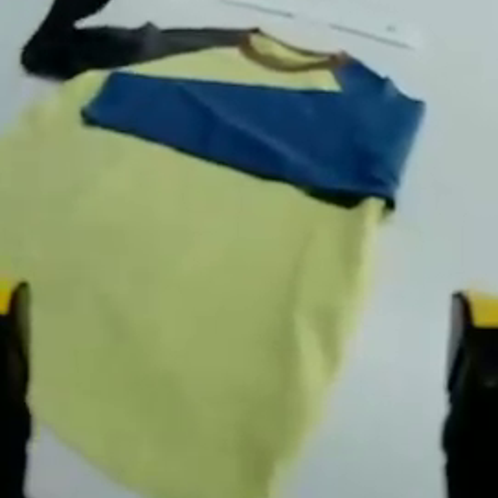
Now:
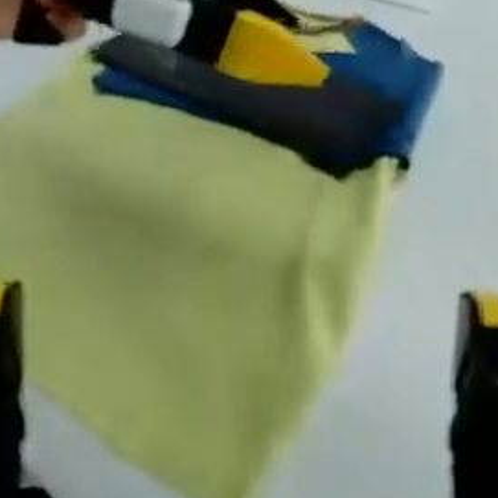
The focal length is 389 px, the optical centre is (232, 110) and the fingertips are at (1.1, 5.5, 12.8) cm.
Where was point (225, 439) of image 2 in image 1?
[225, 466]
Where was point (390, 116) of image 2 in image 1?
[375, 156]
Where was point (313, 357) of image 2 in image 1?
[306, 386]
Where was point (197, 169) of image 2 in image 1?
[187, 204]
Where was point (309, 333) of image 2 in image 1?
[302, 365]
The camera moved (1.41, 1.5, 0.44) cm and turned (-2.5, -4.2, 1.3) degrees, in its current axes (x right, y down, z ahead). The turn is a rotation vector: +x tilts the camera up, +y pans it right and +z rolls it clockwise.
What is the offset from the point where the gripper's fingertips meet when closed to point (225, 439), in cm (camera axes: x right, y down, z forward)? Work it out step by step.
Match in image 1: (225, 466)
Lens distortion: too large to triangulate
Depth by eye ≈ 13.6 cm
Right of the camera ≈ -0.4 cm
Down from the camera ≈ 15.7 cm
Offset = (right, down, depth) − fingertips = (-0.4, 15.7, 13.6) − (1.1, 5.5, 12.8) = (-1.5, 10.2, 0.8) cm
Would the fingertips close on that exact spot? no
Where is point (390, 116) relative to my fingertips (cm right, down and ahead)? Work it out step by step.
Match in image 1: (375, 156)
Lens distortion: too large to triangulate
Depth by eye ≈ 28.7 cm
Right of the camera ≈ 12.4 cm
Down from the camera ≈ 0.4 cm
Offset = (right, down, depth) − fingertips = (12.4, 0.4, 28.7) − (1.1, 5.5, 12.8) = (11.3, -5.1, 15.9) cm
Would the fingertips close on that exact spot? no
